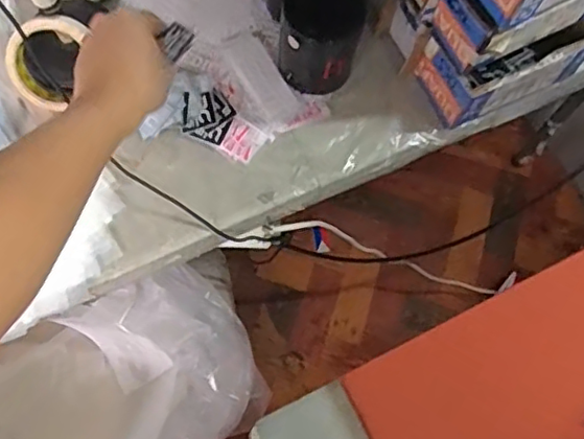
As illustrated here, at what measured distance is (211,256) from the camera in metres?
1.24

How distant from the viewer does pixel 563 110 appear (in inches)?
47.97

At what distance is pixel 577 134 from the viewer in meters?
1.21

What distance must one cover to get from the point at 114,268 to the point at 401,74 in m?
0.36

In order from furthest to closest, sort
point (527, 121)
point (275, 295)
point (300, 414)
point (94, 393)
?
point (527, 121) > point (275, 295) > point (94, 393) > point (300, 414)

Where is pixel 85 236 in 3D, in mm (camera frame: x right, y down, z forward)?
(-203, 17, 609)

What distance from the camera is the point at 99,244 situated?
24.27 inches

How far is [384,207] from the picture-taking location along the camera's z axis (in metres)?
1.48

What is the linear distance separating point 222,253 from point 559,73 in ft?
2.57

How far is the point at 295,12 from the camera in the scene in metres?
0.62

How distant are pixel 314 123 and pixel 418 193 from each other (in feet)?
2.83

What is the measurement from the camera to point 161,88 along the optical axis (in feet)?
1.72

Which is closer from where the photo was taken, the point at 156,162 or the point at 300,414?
the point at 300,414

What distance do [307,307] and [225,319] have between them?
0.43 meters

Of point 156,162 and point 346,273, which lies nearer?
point 156,162

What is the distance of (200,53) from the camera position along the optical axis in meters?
0.69

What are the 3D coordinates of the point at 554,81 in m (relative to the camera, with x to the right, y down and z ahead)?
(0.277, -0.147, 0.663)

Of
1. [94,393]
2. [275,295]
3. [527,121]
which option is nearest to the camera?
[94,393]

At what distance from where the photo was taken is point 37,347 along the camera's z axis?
979 millimetres

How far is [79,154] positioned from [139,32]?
13.4 cm

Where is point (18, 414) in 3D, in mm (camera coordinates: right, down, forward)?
(-398, 283, 904)

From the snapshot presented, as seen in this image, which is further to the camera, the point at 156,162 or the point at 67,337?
the point at 67,337

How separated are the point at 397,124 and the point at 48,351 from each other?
662 mm
